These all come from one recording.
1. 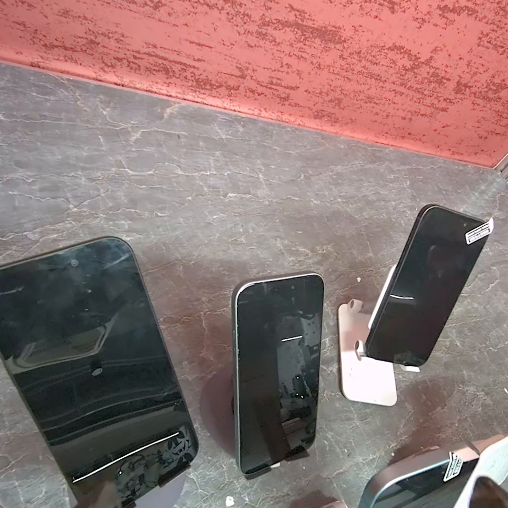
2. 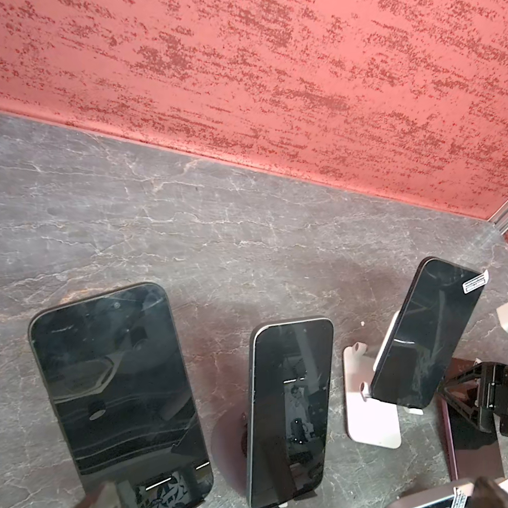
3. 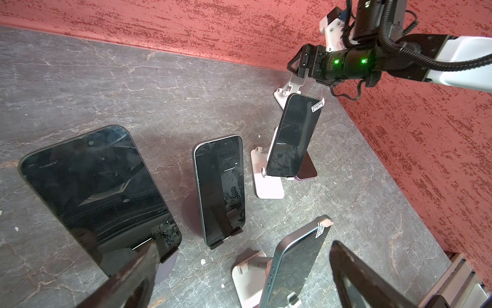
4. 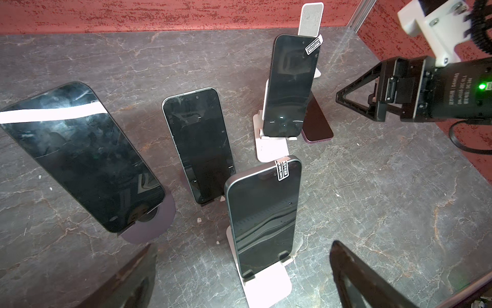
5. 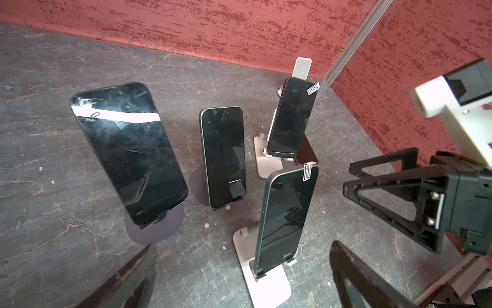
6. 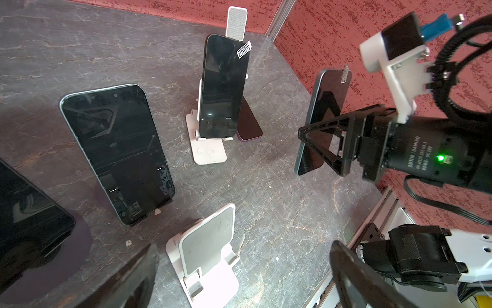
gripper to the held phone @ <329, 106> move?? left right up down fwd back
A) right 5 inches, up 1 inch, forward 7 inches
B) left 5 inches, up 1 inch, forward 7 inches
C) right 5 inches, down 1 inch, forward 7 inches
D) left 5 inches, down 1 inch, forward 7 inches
A) right 5 inches, up 1 inch, forward 7 inches
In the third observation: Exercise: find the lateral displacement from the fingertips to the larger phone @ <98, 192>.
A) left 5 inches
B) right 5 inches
A) left 5 inches
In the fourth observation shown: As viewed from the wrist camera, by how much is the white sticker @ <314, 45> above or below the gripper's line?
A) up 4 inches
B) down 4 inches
A) up 4 inches
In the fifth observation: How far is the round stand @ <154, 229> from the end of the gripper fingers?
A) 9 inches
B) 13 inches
A) 9 inches
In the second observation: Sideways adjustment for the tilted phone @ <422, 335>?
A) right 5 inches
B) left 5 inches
A) right 5 inches
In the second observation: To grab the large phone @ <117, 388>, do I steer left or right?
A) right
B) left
B) left
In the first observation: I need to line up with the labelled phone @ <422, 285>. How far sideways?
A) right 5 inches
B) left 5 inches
A) right 5 inches
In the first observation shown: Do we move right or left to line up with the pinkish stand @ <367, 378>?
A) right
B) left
A) right
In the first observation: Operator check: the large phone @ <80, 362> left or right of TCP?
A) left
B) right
A) left
